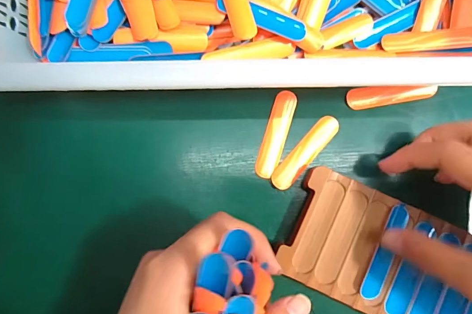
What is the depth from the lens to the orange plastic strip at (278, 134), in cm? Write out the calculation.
Edges: (289, 90), (262, 178)
Physical size across the line of sight ~ 6.5 cm
Apparent size = sqrt((289 - 262)**2 + (178 - 90)**2) = 92 px
Focal length ~ 360 px
Depth = focal length * physical size / apparent size = 360 * 6.5 / 92 = 25.4 cm
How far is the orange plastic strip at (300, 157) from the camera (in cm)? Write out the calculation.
Edges: (335, 118), (274, 187)
Physical size across the line of sight ~ 6.5 cm
Apparent size = sqrt((335 - 274)**2 + (187 - 118)**2) = 92 px
Depth = focal length * physical size / apparent size = 360 * 6.5 / 92 = 25.4 cm
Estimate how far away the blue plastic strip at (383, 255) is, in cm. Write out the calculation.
Edges: (404, 205), (366, 299)
Physical size across the line of sight ~ 6.5 cm
Apparent size = sqrt((404 - 366)**2 + (299 - 205)**2) = 101 px
Depth = focal length * physical size / apparent size = 360 * 6.5 / 101 = 23.2 cm
